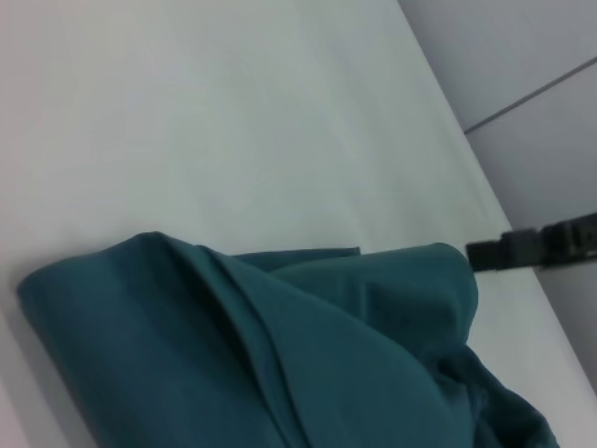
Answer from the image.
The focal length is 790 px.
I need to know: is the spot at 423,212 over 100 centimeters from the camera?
No.

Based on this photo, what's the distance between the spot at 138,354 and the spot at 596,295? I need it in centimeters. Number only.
65.8

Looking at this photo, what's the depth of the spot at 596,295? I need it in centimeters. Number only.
84.4

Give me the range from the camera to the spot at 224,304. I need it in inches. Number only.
12.6

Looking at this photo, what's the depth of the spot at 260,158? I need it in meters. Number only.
0.484

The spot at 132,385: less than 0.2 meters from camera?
No.

